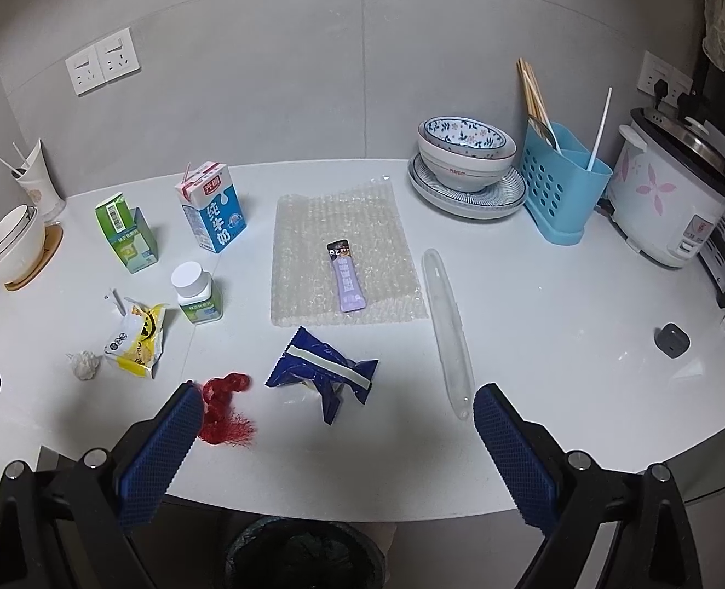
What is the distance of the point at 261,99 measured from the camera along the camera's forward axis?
18.54 inches

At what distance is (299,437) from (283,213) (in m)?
0.31

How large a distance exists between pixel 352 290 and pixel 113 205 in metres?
0.33

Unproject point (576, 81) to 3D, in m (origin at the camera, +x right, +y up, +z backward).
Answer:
(0.378, 0.365, -0.409)

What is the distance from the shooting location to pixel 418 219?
0.47 metres

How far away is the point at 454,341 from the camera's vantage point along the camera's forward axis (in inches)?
13.72

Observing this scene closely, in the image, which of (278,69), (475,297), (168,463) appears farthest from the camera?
(278,69)

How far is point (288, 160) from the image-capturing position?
0.57 metres

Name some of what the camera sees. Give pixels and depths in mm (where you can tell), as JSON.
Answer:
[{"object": "clear tube", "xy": [446, 321]}, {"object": "patterned bowl", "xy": [465, 151], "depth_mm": 416}, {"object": "red net scrap", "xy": [224, 404]}, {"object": "blue wrapper", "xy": [326, 374], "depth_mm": 297}]

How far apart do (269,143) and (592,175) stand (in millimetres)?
515

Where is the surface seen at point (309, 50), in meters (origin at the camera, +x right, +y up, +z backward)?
(-0.074, 0.370, -0.409)

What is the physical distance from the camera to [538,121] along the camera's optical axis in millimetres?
354

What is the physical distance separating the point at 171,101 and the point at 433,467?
656mm

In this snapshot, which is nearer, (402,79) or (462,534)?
(402,79)

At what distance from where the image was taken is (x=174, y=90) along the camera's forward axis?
433 mm

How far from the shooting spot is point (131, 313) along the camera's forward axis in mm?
352

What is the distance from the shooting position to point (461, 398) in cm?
30.9

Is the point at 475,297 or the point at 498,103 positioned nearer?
the point at 475,297
